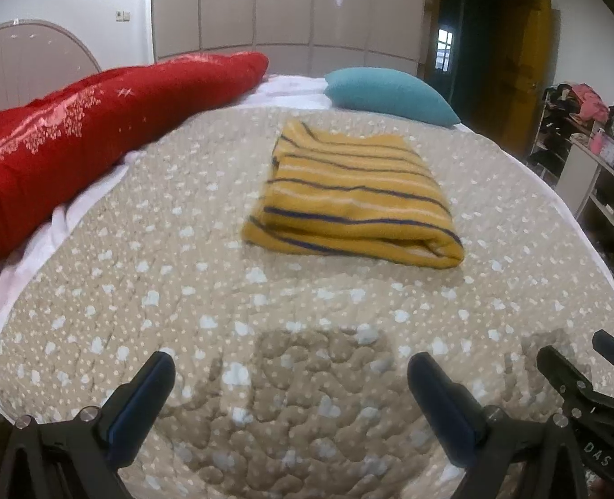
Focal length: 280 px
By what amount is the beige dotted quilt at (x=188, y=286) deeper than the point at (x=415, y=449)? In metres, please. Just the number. 0.084
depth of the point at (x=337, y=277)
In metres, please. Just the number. 0.229
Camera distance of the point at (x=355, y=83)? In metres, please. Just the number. 0.694
